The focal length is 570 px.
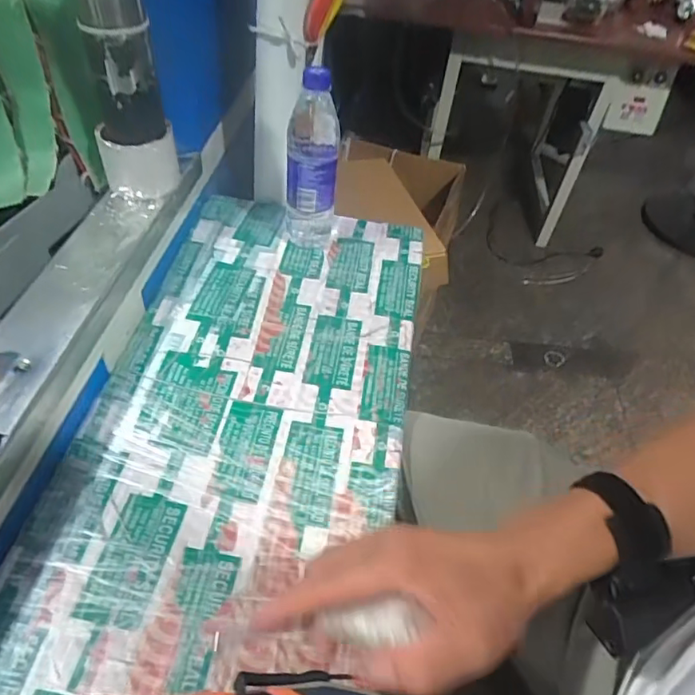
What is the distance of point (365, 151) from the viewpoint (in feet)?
4.225

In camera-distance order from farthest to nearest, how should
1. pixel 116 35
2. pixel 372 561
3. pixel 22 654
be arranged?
pixel 116 35 > pixel 22 654 > pixel 372 561

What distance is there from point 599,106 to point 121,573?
168.5 centimetres

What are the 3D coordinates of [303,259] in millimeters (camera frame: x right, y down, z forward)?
(-58, -118, 758)

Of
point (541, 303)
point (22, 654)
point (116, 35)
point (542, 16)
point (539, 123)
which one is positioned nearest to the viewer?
point (22, 654)

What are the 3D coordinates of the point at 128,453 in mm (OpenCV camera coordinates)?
(-211, 102, 545)

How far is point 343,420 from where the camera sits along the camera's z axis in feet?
1.933

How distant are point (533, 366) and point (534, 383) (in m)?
0.066

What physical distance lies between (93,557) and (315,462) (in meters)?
0.209

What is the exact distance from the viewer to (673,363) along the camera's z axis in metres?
1.649

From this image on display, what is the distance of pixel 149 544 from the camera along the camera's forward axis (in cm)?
48.7

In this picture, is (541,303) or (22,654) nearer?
(22,654)

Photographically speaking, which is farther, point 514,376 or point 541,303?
point 541,303

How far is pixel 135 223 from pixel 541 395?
1.208m

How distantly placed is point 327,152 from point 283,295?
190 millimetres

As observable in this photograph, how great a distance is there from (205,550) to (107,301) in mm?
284

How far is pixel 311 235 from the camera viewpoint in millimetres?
780

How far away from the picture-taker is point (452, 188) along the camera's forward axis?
4.767 feet

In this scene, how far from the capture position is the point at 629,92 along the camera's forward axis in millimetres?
1590

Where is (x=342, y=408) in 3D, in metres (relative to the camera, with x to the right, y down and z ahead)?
(-0.005, 0.065, 0.599)

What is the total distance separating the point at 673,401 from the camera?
1542 millimetres

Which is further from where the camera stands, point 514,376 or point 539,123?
point 539,123

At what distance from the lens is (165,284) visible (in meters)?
0.706
